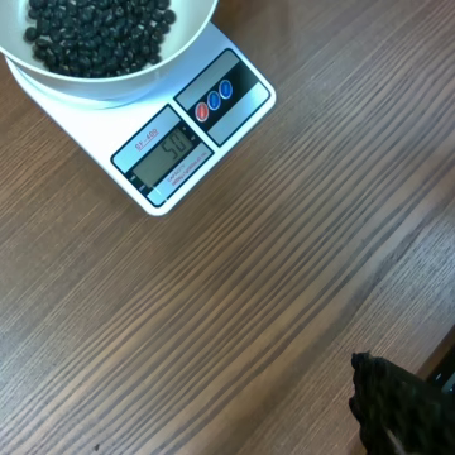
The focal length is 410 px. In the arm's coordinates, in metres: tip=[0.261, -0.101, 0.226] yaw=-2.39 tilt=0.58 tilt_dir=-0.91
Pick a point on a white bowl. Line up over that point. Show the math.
White bowl: pixel (1, 20)
Where the gripper would land: (150, 305)
Gap right in the image ≈ -0.110 m
Gap up in the image ≈ 0.201 m
Image right, in the arm's axes = (cos(yaw), sin(yaw)) = (cos(-2.39), sin(-2.39)) = (-0.731, -0.683)
Image up, in the arm's axes = (-sin(yaw), cos(yaw)) = (0.683, -0.731)
Move = gap right × image right + gap up × image up = -0.110 × (-0.731, -0.683) + 0.201 × (0.683, -0.731) = (0.218, -0.072) m
Goal = tip + move = (0.261, -0.101) + (0.218, -0.072) = (0.479, -0.173) m
Length of the move = √(0.218² + (-0.072)²) = 0.230 m
Lined up already (within 0.02 m)? 0.230 ≥ 0.02, so no
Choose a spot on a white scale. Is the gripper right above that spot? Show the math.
White scale: pixel (157, 139)
Where the gripper would land: (150, 305)
Gap right in the image ≈ 0.003 m
Gap up in the image ≈ 0.132 m
Image right, in the arm's axes = (cos(yaw), sin(yaw)) = (cos(-2.39), sin(-2.39)) = (-0.731, -0.683)
Image up, in the arm's axes = (-sin(yaw), cos(yaw)) = (0.683, -0.731)
Move = gap right × image right + gap up × image up = 0.003 × (-0.731, -0.683) + 0.132 × (0.683, -0.731) = (0.088, -0.099) m
Goal = tip + move = (0.261, -0.101) + (0.088, -0.099) = (0.349, -0.200) m
Length of the move = √(0.088² + (-0.099)²) = 0.132 m
Lined up (within 0.02 m)? 0.132 ≥ 0.02, so no
